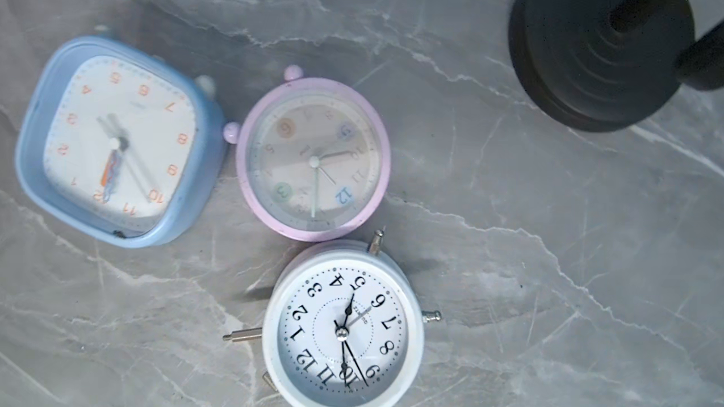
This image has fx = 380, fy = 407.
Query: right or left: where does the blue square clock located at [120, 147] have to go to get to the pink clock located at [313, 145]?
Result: Right.
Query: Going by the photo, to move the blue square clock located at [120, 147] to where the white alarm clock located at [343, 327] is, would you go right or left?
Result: Right.
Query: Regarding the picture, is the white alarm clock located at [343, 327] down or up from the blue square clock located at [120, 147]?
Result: Down.
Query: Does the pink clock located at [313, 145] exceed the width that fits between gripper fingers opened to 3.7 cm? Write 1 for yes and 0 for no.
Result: 1
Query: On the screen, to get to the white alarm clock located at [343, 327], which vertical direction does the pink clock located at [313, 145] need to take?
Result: Down.
